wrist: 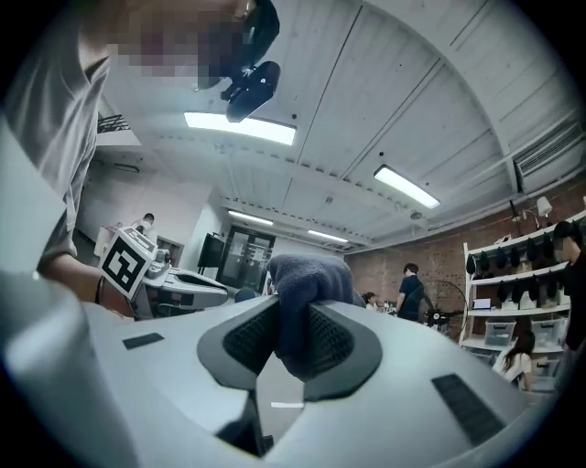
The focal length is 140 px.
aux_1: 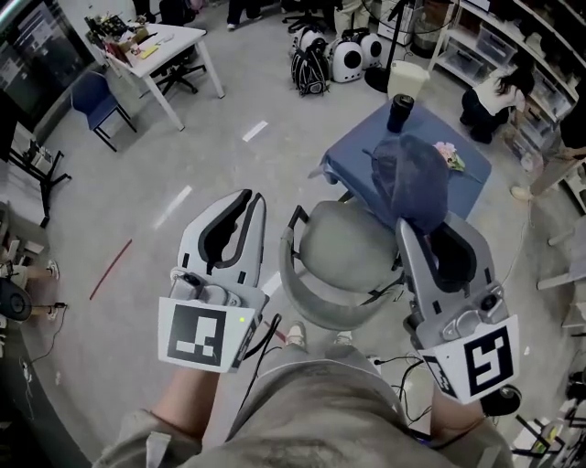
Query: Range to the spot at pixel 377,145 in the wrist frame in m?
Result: Somewhere near 1.40 m.
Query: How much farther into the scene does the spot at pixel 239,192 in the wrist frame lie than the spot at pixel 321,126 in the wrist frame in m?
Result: Close to 1.89 m.
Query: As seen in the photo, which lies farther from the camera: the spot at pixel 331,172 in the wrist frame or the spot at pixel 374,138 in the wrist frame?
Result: The spot at pixel 331,172 in the wrist frame is deeper.
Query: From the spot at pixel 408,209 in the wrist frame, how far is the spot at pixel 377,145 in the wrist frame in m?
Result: Around 1.74 m, point to point.
